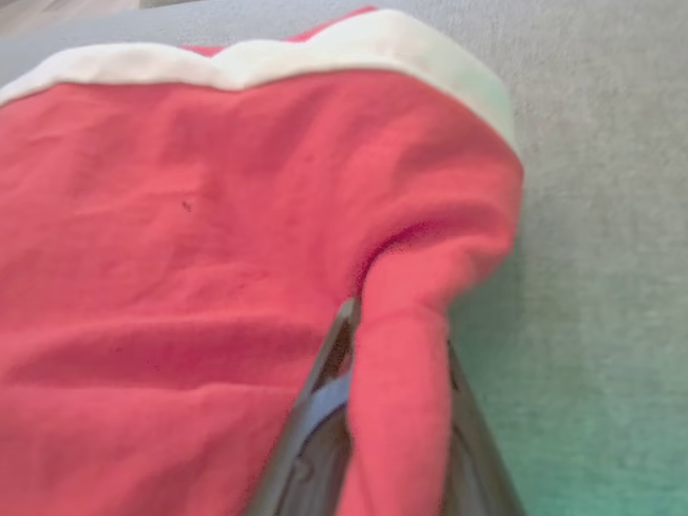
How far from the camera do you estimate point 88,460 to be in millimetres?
76

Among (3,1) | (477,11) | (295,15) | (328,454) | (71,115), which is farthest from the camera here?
(3,1)

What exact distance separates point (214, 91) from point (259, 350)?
0.205ft

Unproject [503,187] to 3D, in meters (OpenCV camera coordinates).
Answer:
(0.031, -0.014, 0.099)

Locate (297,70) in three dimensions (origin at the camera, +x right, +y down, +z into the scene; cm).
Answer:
(-1.0, -4.0, 11.2)

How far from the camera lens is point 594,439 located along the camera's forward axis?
0.094 meters

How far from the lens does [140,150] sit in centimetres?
11.9

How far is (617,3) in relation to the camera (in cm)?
19.6

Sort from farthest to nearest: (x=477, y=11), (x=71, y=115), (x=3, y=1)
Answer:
(x=3, y=1) → (x=477, y=11) → (x=71, y=115)

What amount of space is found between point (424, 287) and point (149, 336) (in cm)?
4.7

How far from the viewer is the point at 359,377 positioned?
74 mm

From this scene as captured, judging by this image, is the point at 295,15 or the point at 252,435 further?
the point at 295,15

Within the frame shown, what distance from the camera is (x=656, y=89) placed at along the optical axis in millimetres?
154

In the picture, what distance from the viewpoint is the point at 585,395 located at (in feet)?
0.327

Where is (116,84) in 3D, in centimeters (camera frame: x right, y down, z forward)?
(-5.5, -4.2, 13.0)

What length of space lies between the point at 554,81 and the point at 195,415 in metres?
0.151

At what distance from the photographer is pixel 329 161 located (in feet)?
0.337

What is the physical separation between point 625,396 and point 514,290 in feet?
0.107

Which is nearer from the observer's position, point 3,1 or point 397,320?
point 397,320

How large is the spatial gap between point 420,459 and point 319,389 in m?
0.020

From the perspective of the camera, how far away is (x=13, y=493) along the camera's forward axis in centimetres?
7.6

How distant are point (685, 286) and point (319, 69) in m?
0.092
